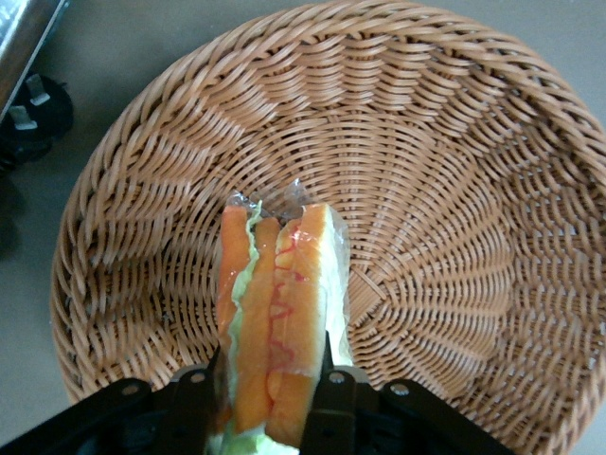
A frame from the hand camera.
the sandwich at (x=279, y=312) depth (centimetres) = 13.0
depth to the spot at (x=207, y=415) (centimetres) = 9.6
the spot at (x=112, y=354) depth estimate (centimetres) = 18.4
distance camera to the spot at (x=140, y=17) (centimetres) = 19.4
the spot at (x=275, y=305) depth from viewpoint (centimetres) = 13.2
the spot at (x=81, y=231) or the spot at (x=383, y=422) nearer camera = spot at (x=383, y=422)
